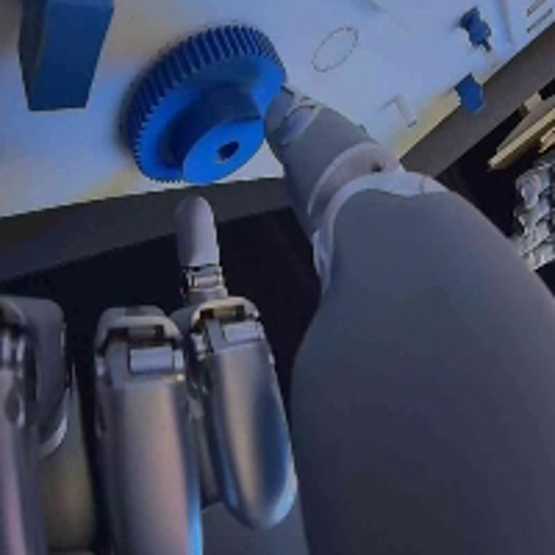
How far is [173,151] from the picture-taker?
0.404ft

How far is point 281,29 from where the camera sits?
0.396 feet

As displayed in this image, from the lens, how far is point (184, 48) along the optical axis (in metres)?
0.10

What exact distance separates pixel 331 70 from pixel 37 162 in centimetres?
12.7

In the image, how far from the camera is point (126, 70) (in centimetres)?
9.9

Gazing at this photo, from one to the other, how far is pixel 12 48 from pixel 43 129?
3.0 centimetres

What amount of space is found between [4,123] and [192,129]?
0.06m

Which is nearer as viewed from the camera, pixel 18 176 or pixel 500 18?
pixel 18 176

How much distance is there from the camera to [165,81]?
10.3 centimetres

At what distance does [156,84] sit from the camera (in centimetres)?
10.4

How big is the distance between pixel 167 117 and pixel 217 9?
0.03 meters

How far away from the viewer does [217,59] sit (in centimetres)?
10.4

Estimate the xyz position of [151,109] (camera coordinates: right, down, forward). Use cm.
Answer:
(-3.8, -4.0, 10.5)

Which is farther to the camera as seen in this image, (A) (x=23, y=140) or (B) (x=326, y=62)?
(B) (x=326, y=62)

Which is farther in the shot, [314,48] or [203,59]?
[314,48]

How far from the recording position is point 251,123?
12.2 centimetres

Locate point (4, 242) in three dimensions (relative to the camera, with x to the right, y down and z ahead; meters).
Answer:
(-0.119, -0.012, 0.138)

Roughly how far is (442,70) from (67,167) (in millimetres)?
237

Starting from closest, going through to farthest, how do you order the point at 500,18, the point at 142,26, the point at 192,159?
1. the point at 142,26
2. the point at 192,159
3. the point at 500,18

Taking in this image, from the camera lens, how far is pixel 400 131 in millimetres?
299

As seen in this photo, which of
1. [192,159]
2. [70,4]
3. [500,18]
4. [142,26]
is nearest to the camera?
[70,4]

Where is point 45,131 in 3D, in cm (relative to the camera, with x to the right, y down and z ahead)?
(-7.2, -3.5, 10.0)

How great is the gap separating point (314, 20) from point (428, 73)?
5.36 inches
